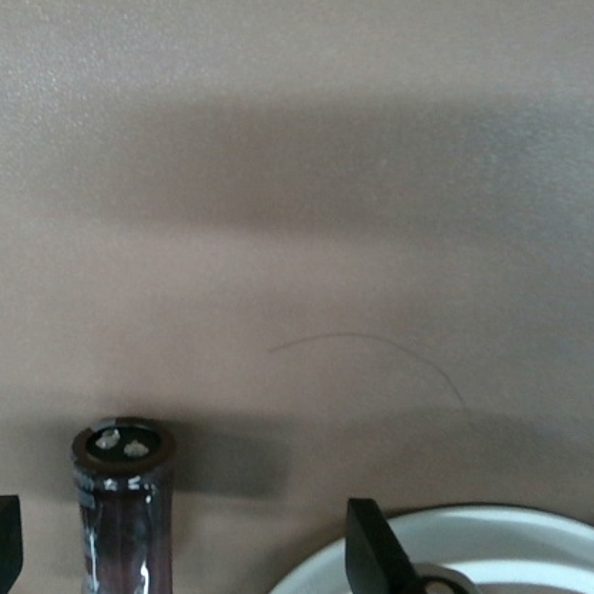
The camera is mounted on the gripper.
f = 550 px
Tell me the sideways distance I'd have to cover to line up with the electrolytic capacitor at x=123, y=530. Left 1.5 cm
